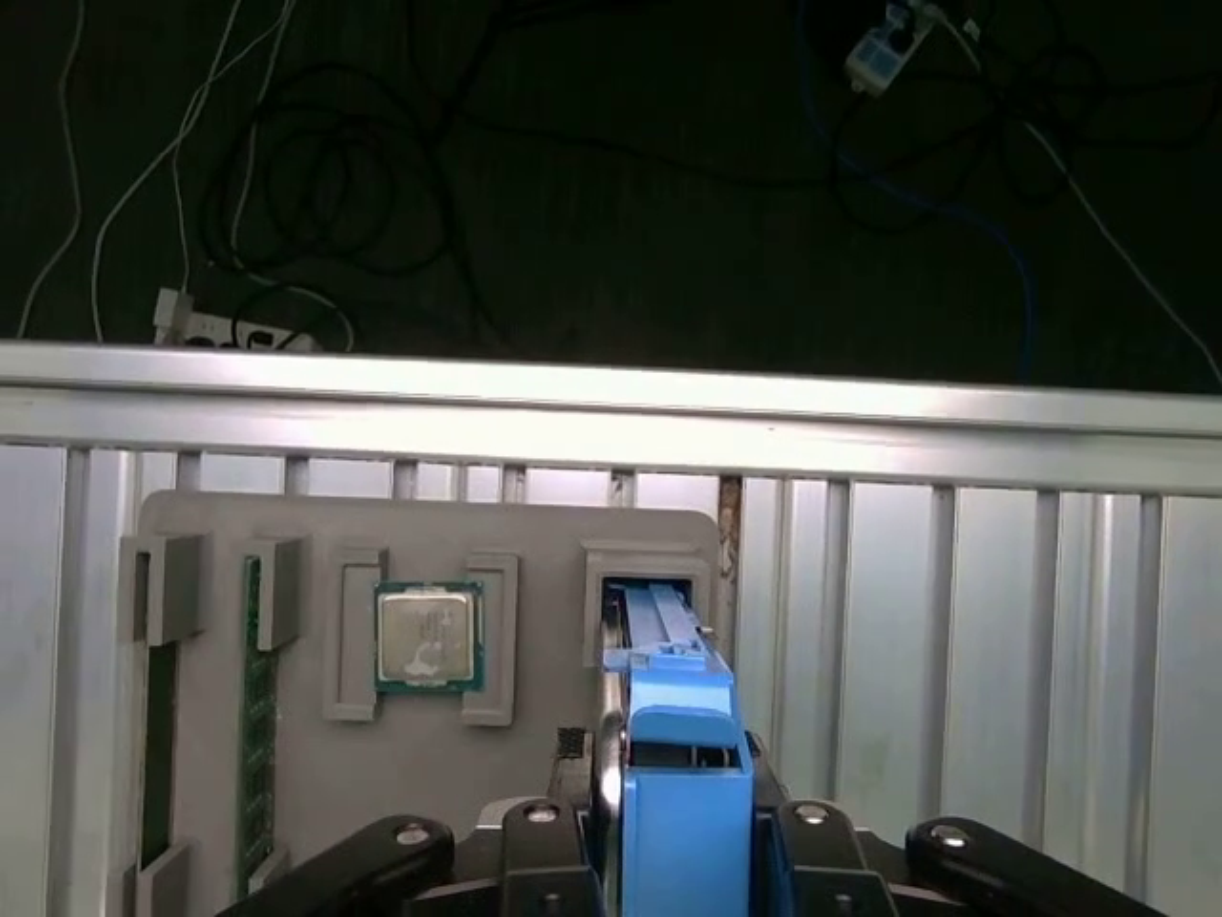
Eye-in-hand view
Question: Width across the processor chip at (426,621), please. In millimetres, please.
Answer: Roughly 35 mm.

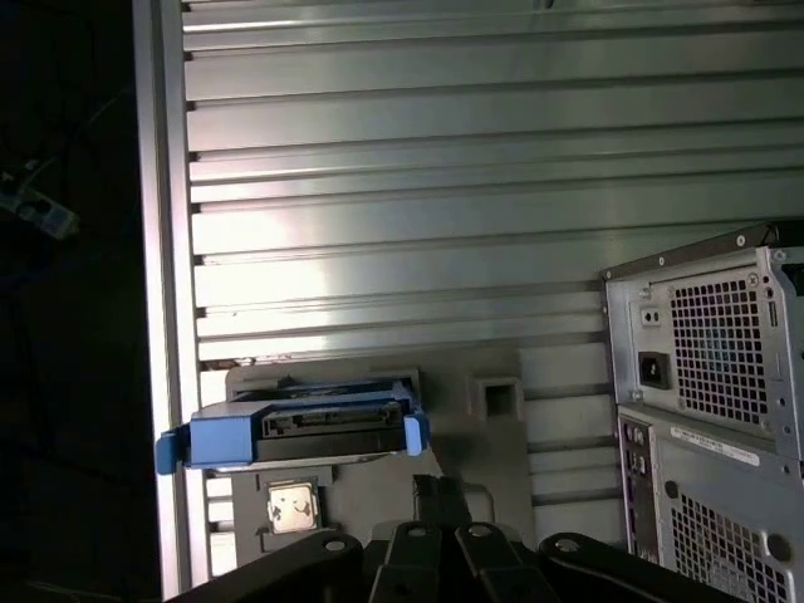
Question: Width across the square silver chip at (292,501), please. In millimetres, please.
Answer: Roughly 35 mm.

